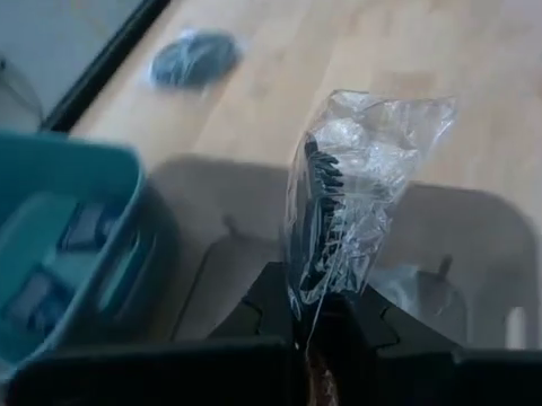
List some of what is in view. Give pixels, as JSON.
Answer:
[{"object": "loose clear wrapper", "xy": [394, 124]}]

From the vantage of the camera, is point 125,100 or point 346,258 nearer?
point 346,258

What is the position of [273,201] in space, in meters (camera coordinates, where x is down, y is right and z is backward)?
(-0.001, 0.002, -0.219)

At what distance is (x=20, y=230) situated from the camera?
0.328m

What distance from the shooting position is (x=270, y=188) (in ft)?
0.688

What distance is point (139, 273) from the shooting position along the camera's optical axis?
0.220 m

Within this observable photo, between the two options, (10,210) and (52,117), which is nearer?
(10,210)

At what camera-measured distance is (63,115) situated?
38.4 cm

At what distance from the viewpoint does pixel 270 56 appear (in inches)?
14.71

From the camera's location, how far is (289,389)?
37mm

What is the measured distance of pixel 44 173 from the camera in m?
0.309

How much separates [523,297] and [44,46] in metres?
2.704

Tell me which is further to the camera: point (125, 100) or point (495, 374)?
point (125, 100)

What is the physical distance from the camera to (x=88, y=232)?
0.295 m

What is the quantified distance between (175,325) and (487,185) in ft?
0.753

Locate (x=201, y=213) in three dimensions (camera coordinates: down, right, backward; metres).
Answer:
(0.007, -0.047, -0.251)

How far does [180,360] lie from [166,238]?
0.213 m

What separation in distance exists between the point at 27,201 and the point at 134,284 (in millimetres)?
191
